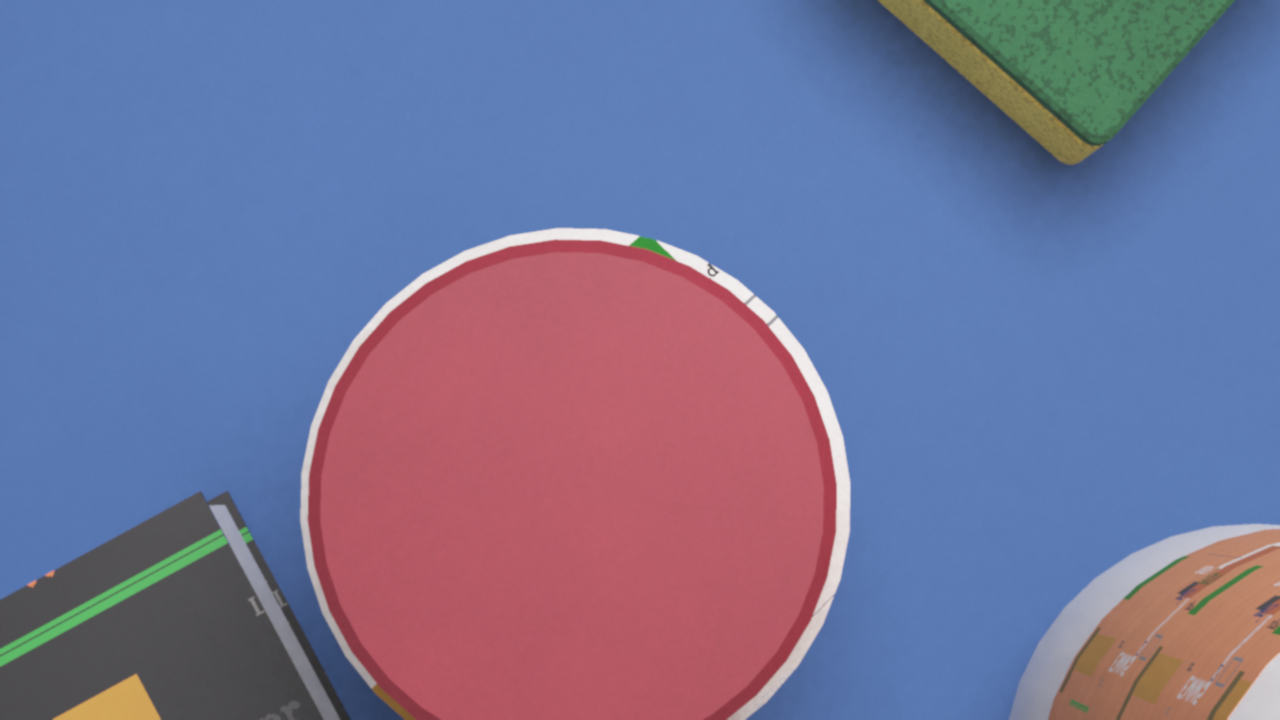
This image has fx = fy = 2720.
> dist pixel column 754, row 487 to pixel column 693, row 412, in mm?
13 millimeters
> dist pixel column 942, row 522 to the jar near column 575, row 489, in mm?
120 millimeters
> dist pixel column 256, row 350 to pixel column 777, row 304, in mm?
93 millimeters
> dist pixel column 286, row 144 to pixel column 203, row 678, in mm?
98 millimeters
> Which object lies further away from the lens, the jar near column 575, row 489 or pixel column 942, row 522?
Pixel column 942, row 522
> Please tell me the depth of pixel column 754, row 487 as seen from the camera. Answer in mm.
380 millimeters
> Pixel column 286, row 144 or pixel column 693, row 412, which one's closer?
Pixel column 693, row 412
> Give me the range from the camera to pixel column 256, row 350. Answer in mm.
484 millimeters
